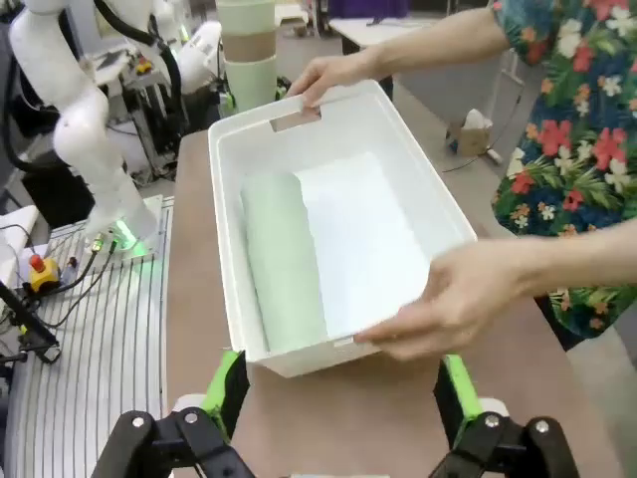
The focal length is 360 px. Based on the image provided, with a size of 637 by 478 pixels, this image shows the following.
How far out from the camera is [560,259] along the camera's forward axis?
25.0 centimetres

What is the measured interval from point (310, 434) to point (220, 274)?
31.8 centimetres

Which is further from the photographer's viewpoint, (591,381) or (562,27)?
(591,381)

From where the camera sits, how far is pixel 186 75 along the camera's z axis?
26.83 inches

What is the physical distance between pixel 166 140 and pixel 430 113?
2222 mm

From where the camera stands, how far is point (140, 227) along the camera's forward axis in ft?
2.84

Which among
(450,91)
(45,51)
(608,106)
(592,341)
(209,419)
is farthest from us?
(450,91)

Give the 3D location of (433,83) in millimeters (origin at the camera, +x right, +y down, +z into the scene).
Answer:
(1131, -1675, 3150)

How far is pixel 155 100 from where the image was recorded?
93.63 inches

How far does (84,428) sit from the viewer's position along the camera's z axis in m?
0.55

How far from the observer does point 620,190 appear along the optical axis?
1.280ft

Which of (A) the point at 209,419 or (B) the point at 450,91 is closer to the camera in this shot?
(A) the point at 209,419

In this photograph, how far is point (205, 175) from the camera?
0.82 meters

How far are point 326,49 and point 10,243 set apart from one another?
397.7 centimetres

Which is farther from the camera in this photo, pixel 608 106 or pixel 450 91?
pixel 450 91

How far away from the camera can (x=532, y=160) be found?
1.907ft

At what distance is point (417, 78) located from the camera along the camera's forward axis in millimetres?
3306

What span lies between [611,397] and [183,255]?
183.3cm

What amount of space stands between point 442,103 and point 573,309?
9.382 feet

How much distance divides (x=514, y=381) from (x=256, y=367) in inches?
14.81

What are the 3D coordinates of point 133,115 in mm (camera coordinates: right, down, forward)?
(-1369, -1008, 2251)

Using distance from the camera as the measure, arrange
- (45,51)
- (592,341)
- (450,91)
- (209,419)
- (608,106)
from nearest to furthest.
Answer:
(209,419) < (608,106) < (45,51) < (592,341) < (450,91)

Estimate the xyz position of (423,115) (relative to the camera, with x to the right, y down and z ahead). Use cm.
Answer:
(89.1, -117.3, 282.0)
